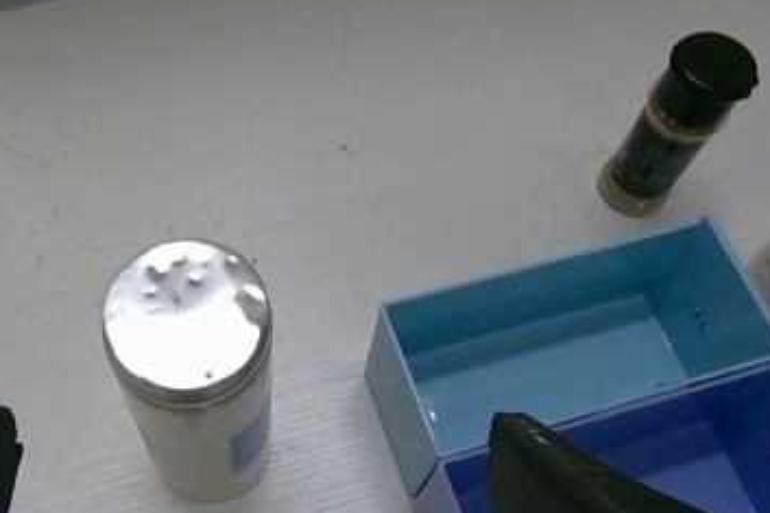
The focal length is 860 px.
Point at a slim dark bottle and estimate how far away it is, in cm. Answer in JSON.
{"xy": [714, 73], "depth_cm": 39.8}
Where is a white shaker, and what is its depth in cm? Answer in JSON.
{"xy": [186, 315], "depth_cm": 28.9}
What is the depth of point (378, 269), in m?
0.469
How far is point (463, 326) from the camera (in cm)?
42.7
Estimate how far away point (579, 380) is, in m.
0.439
